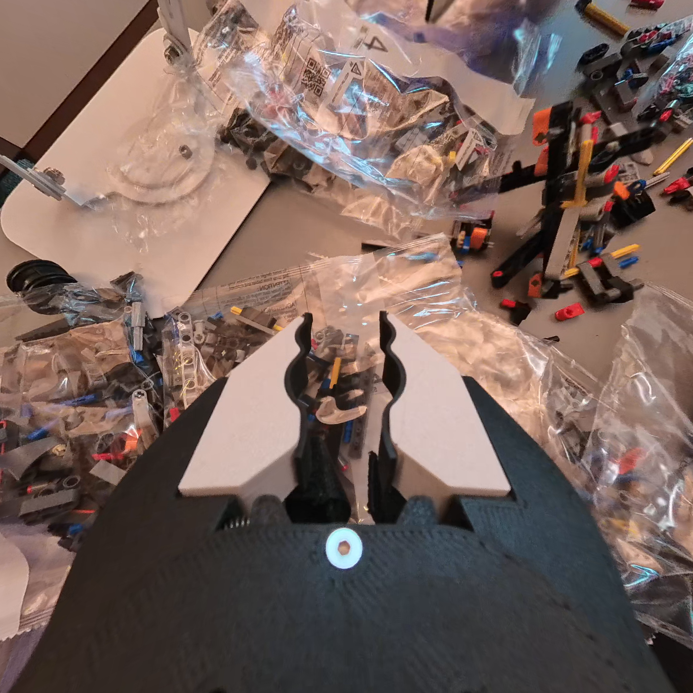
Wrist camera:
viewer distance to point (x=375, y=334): 19.2 cm
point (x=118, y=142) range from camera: 22.6 cm
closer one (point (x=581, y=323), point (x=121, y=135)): Point (x=581, y=323)
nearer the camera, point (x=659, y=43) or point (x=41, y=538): Point (x=41, y=538)
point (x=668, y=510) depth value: 16.4 cm
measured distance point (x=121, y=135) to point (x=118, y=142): 0.8 cm
